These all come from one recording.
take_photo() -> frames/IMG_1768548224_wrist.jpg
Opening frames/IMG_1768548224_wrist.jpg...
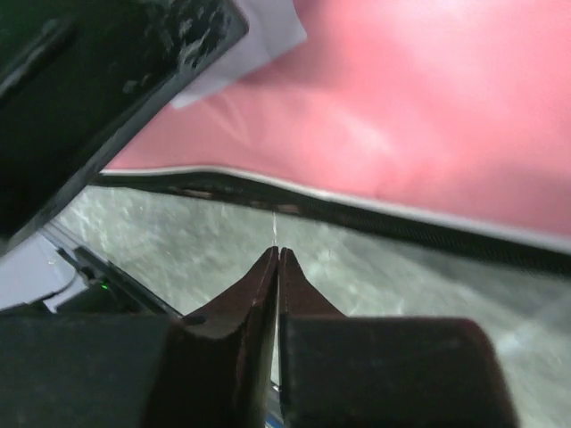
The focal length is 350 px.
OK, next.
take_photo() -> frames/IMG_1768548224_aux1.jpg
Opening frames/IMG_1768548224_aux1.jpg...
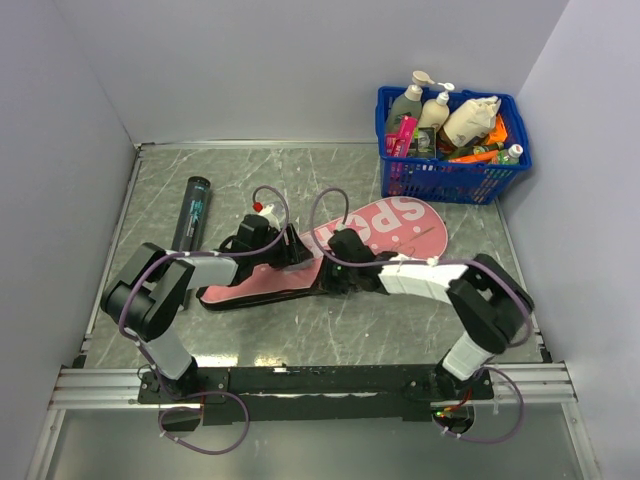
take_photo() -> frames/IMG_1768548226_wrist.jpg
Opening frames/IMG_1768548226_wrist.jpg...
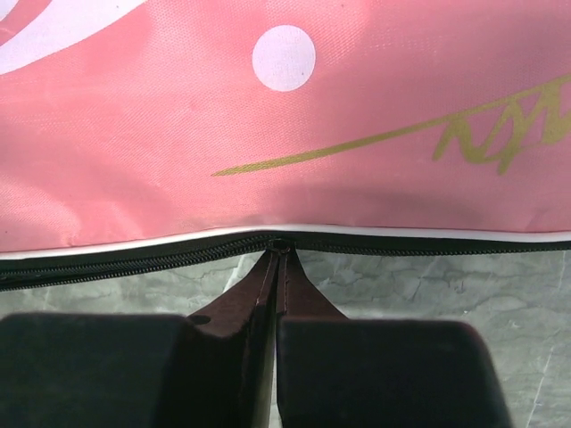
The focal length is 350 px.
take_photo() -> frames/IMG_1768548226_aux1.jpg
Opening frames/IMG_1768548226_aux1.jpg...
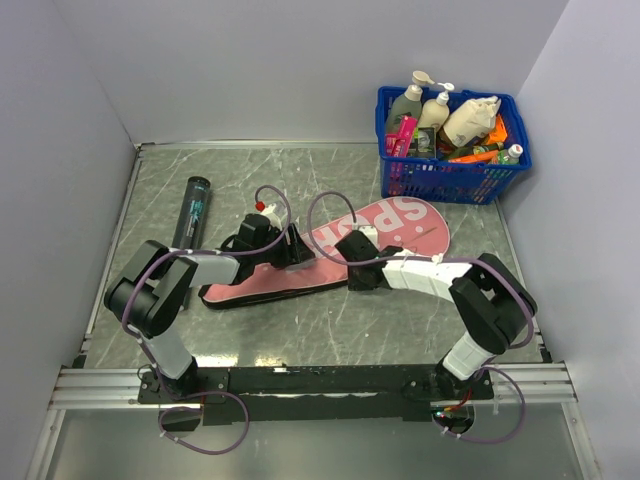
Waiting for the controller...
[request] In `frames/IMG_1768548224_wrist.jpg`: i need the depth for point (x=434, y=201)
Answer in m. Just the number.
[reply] 0.129
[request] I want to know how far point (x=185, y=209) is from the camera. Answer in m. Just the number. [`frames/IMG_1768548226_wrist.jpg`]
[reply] 0.132
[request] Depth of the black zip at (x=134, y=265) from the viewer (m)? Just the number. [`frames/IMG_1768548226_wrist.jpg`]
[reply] 0.146
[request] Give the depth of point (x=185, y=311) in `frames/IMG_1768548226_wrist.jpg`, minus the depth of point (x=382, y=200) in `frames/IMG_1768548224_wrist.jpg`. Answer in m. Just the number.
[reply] 0.024
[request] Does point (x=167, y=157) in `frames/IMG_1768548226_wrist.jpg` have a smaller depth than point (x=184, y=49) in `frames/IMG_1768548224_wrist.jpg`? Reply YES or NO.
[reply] NO
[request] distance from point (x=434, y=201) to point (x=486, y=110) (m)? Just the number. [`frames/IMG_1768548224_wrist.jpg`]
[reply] 0.036
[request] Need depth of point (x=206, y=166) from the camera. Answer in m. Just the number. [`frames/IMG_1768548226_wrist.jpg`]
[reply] 0.123
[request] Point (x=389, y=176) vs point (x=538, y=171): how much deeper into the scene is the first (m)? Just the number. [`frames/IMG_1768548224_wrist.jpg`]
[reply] 0.032
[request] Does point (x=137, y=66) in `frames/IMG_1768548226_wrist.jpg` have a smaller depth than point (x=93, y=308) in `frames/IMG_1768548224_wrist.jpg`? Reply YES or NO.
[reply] YES
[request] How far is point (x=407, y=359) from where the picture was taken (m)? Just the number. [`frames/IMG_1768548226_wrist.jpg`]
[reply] 0.031
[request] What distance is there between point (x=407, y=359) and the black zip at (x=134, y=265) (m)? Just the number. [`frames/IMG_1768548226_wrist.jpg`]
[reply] 0.139
